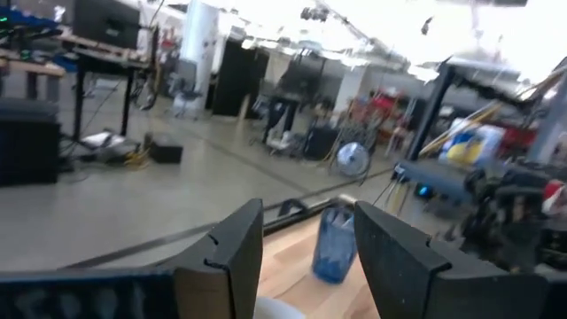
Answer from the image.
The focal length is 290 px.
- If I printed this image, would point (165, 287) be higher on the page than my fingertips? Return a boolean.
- False.
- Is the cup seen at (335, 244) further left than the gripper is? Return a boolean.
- False
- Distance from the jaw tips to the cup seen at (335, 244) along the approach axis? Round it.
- 29cm along the approach axis.
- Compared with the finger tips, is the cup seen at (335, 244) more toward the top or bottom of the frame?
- The cup seen at (335, 244) is closer to the bottom edge than the finger tips.
